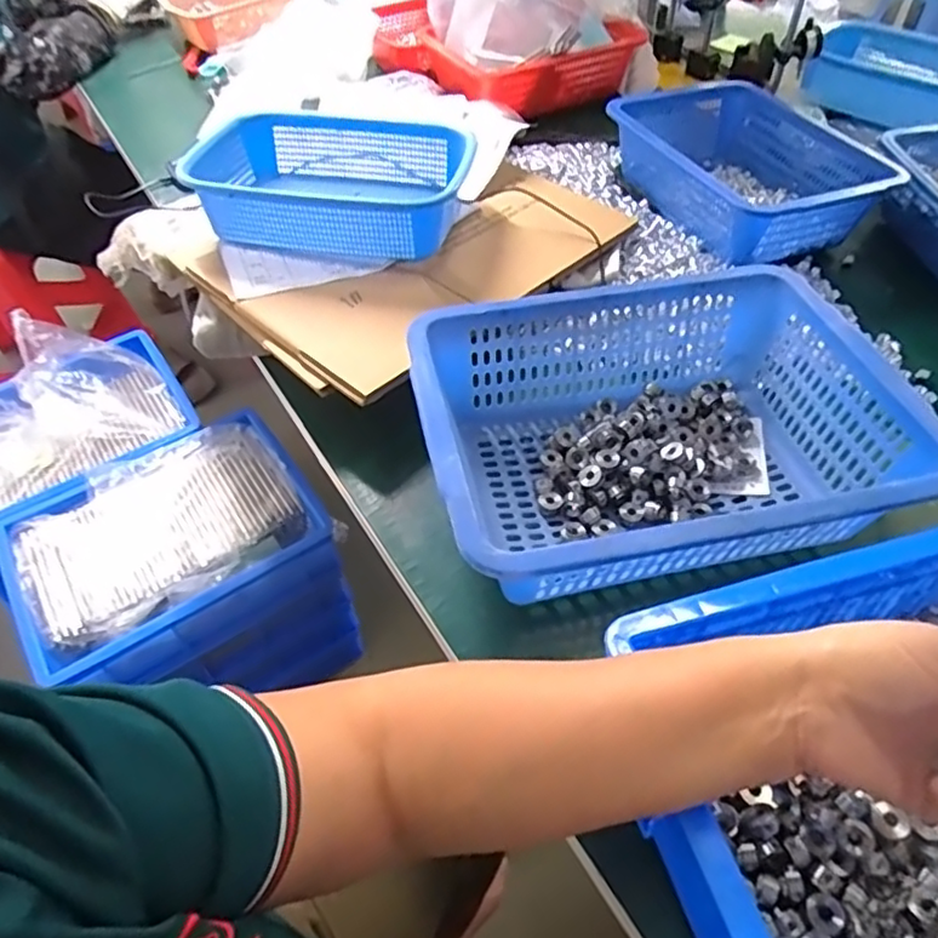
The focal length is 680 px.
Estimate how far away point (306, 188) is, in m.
0.73
